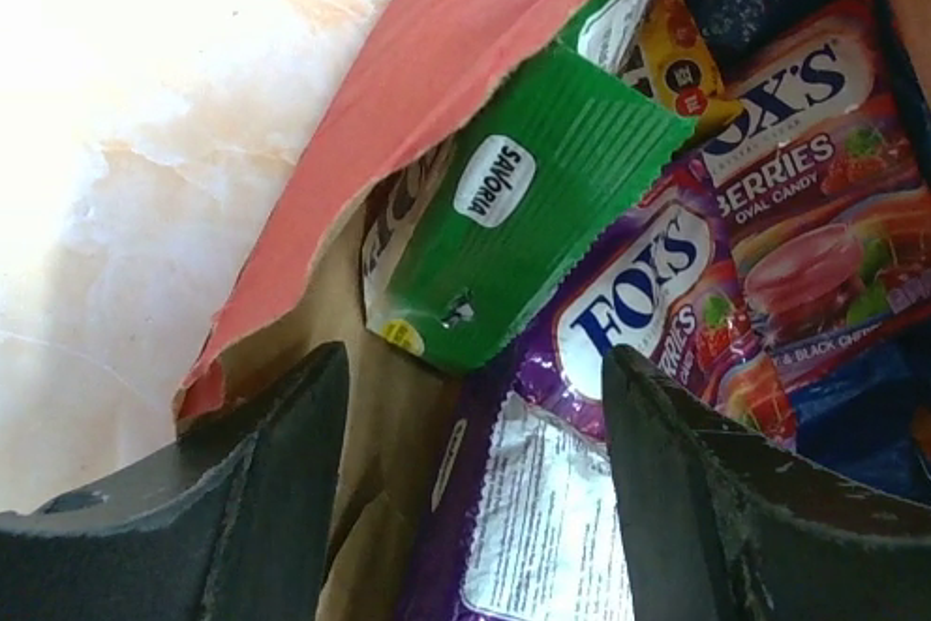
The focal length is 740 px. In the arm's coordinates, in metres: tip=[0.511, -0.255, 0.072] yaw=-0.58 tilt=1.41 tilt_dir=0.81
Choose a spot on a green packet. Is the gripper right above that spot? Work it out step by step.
Green packet: pixel (481, 226)
Where the gripper would land: (328, 408)
Gap right in the picture ≈ -0.020 m, ignoring height (the point only appears right of the landing spot because of the viewpoint)
Gap up in the picture ≈ 0.016 m
Picture right, in the arm's axes = (cos(yaw), sin(yaw)) = (cos(-0.58), sin(-0.58)) = (0.836, -0.548)
Picture up, in the arm's axes = (-sin(yaw), cos(yaw)) = (0.548, 0.836)
Move = gap right × picture right + gap up × picture up = -0.020 × (0.836, -0.548) + 0.016 × (0.548, 0.836) = (-0.008, 0.024) m
New position = tip + move = (0.511, -0.255) + (-0.008, 0.024) = (0.503, -0.231) m
Distance to move = √((-0.008)² + 0.024²) = 0.025 m
Lined up (within 0.02 m)? 0.025 ≥ 0.02, so no
